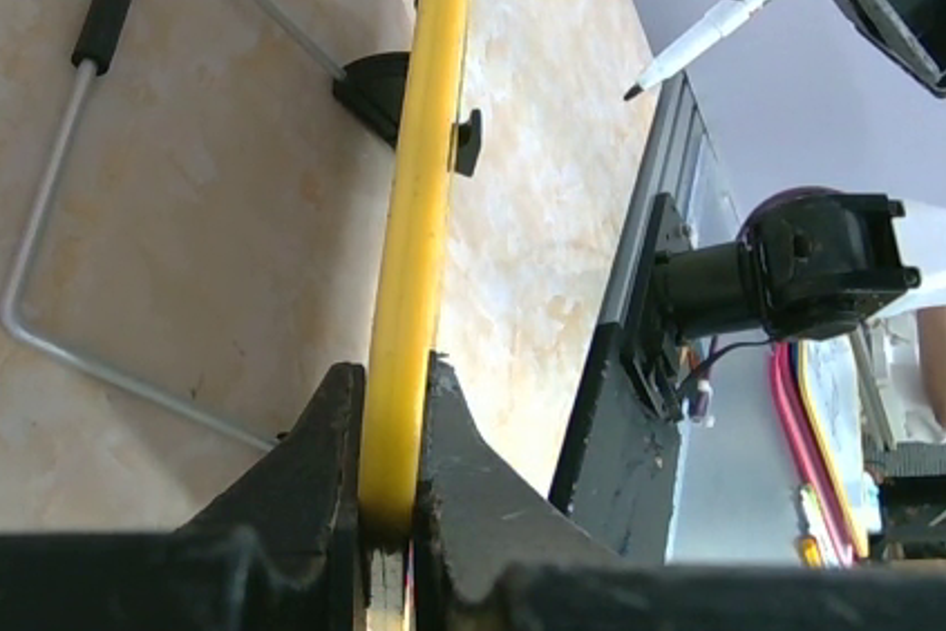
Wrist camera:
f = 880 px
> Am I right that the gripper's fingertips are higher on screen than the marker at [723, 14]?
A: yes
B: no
B: no
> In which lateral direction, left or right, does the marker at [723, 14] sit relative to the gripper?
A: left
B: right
B: right
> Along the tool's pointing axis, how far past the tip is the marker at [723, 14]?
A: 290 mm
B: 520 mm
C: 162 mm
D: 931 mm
C: 162 mm
